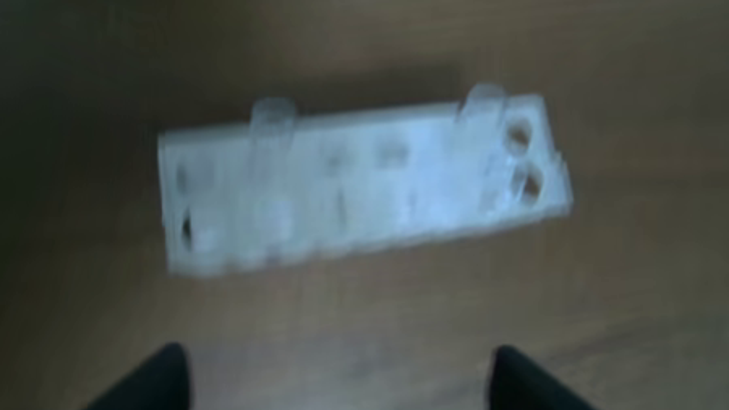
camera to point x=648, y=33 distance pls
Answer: 15.2 inches
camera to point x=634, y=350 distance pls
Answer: 13.4 inches
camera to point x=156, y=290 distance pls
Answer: 11.5 inches
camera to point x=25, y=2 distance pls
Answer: 12.0 inches
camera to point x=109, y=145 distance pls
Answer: 11.8 inches
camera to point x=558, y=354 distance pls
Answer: 13.0 inches
